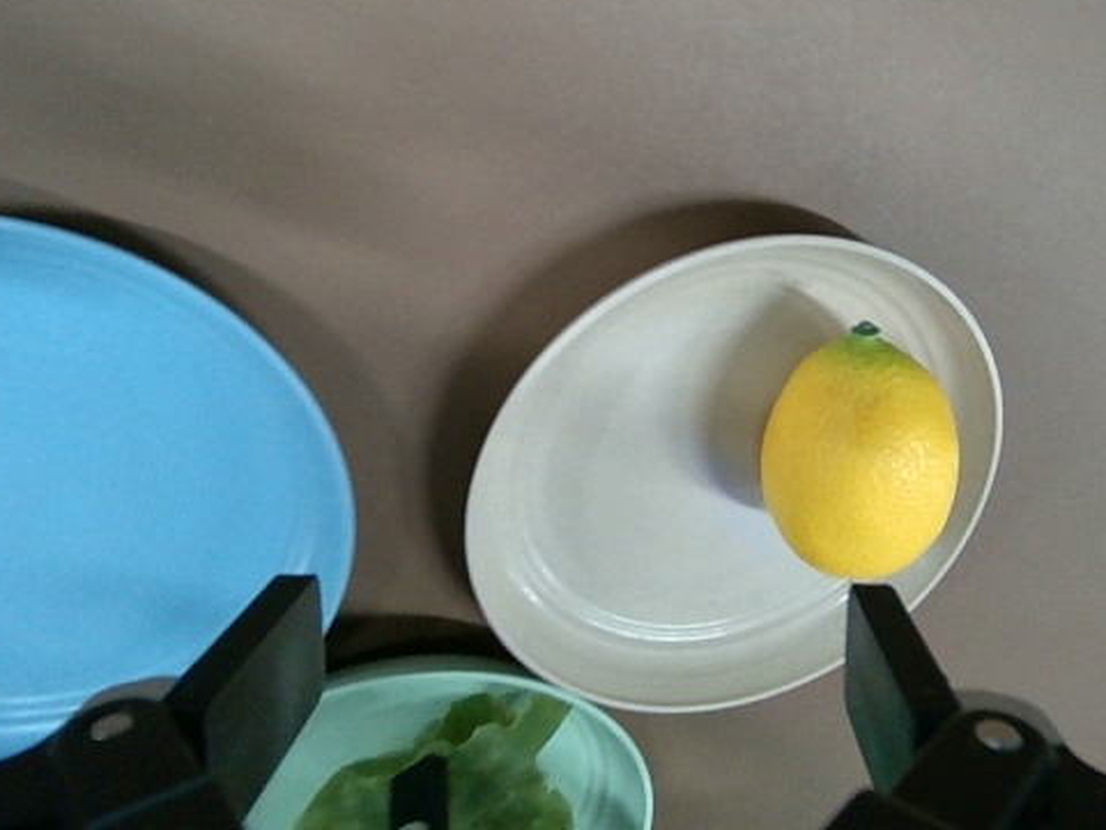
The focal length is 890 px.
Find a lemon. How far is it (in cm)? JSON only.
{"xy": [861, 451], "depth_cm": 26.9}
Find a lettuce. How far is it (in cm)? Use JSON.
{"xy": [488, 739], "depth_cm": 33.2}
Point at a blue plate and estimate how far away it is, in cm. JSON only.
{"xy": [120, 463], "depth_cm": 26.5}
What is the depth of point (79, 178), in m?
0.239
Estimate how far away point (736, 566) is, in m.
0.342
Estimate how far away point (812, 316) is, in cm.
30.8
